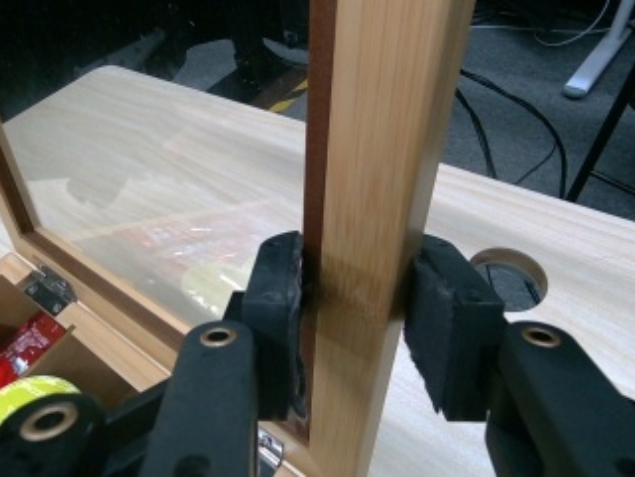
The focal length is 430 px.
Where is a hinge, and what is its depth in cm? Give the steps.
Location: (48, 289)
Endpoints: (36, 303), (60, 279)
Size in pixels = √((60 - 36)² + (303 - 279)²) = 34 px
Actual size ≈ 1.8 cm
Distance = focal length · actual size / size in pixels = 430 · 1.8 / 34 = 22.8 cm
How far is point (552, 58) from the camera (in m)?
1.565
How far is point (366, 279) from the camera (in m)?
0.088
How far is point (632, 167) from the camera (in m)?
1.186
